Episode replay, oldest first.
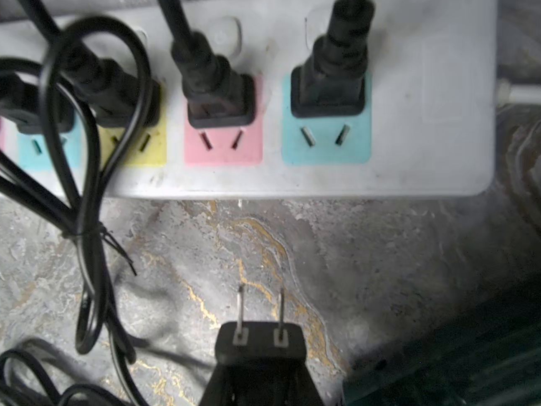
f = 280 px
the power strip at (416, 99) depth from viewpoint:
10.6 centimetres
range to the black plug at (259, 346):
8.0 centimetres
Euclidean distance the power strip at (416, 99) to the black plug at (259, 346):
9.7 centimetres
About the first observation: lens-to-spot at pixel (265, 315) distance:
14.4 centimetres
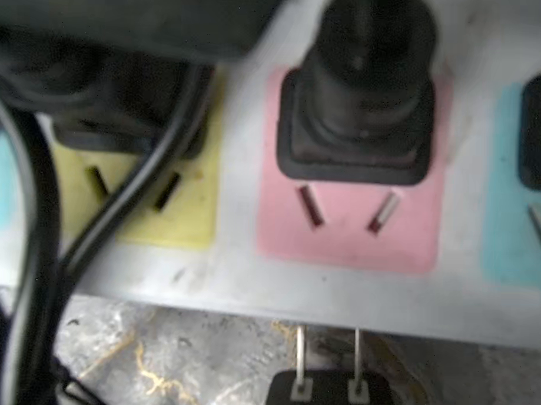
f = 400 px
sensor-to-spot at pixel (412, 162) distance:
6.9 centimetres
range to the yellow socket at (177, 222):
8.4 centimetres
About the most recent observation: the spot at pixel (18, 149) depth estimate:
7.5 centimetres
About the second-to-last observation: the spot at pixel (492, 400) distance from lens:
9.9 centimetres
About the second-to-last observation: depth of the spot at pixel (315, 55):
9.0 centimetres
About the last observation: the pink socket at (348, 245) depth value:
7.7 centimetres
